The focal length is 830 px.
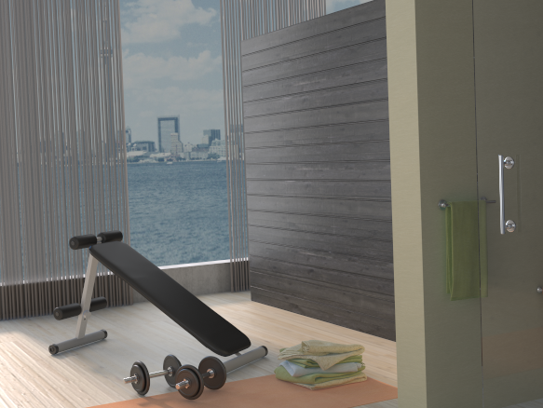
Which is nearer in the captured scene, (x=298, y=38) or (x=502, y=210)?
(x=502, y=210)

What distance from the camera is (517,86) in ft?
10.2

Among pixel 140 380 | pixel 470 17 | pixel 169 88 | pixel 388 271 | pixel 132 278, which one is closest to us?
pixel 470 17

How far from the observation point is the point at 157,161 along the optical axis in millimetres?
35984

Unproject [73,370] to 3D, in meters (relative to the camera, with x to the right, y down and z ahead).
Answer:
(-1.15, 0.96, 4.75)

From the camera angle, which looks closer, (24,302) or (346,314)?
(346,314)

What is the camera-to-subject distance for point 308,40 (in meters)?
5.88

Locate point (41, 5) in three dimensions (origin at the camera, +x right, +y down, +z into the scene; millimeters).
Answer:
(-1806, -1562, 6380)

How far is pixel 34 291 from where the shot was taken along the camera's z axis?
21.1 feet

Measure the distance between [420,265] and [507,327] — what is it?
1.65 ft

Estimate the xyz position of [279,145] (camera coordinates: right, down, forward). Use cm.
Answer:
(6, -44, 632)

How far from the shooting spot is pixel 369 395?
4.10 m

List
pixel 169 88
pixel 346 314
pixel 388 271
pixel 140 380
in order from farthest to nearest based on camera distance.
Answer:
1. pixel 169 88
2. pixel 346 314
3. pixel 388 271
4. pixel 140 380

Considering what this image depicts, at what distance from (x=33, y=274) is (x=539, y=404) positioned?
4.37 metres

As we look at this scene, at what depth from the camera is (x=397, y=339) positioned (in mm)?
3794

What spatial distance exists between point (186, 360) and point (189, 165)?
31.3m

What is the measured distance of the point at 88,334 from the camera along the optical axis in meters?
5.40

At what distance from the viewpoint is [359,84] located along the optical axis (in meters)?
5.41

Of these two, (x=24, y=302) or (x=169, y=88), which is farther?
(x=169, y=88)

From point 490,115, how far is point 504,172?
23 centimetres

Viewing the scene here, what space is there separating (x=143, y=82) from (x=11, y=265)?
30.2 metres

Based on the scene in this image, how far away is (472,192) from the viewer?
3740 mm

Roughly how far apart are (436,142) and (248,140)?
3.26 metres
